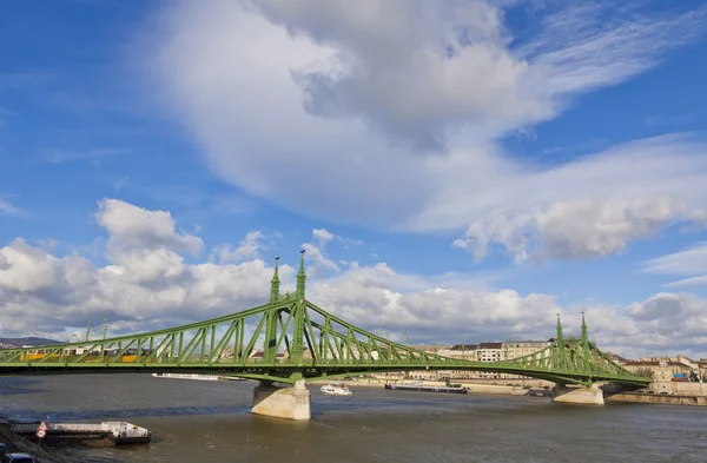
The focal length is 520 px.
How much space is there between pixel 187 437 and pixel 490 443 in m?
32.7

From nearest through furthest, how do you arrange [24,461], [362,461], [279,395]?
1. [24,461]
2. [362,461]
3. [279,395]

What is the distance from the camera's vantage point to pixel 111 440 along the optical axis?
157 feet

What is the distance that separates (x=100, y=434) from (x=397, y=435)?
31.8 m

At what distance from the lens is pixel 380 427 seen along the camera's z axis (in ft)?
223

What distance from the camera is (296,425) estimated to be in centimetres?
6456

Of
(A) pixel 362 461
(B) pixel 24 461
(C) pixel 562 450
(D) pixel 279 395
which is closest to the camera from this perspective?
(B) pixel 24 461

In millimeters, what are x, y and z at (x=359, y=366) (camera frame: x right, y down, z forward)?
(989, 20685, 79375)

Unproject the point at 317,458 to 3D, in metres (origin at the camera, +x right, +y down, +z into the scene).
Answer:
(-3.13, 19.83, 45.34)

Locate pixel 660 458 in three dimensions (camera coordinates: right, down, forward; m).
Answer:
(30.05, 22.26, 50.91)

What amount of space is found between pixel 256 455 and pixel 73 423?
22.8m

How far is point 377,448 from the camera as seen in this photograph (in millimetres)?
51938

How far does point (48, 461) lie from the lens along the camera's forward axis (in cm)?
3300

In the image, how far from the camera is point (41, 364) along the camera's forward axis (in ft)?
186

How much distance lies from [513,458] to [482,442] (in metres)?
9.52

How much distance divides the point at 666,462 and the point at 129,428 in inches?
2021

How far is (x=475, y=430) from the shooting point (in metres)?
68.3

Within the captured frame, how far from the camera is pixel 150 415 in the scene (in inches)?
2778

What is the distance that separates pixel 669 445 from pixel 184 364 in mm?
58220

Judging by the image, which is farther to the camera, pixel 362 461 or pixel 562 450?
pixel 562 450

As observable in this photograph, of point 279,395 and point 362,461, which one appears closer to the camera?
point 362,461

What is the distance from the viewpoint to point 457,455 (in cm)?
4988

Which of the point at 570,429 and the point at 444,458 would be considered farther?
the point at 570,429
